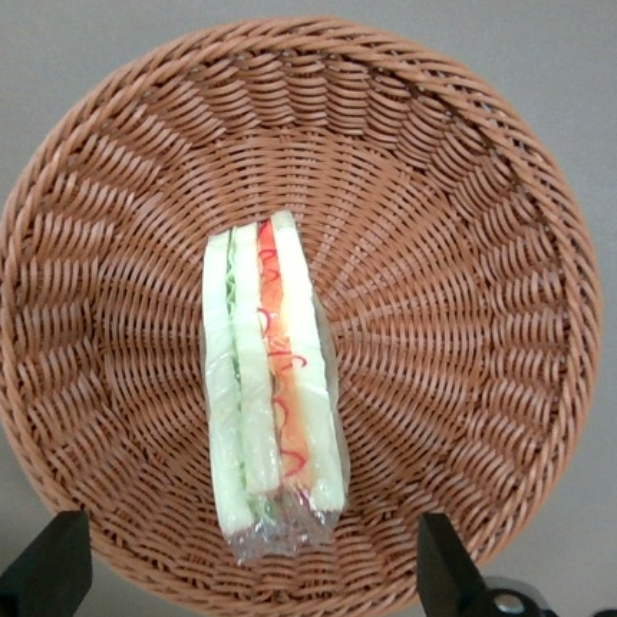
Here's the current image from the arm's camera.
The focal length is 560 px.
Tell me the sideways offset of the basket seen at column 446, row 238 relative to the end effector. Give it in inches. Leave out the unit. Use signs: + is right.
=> 3.6
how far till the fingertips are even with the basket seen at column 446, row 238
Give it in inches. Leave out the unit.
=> 5.7
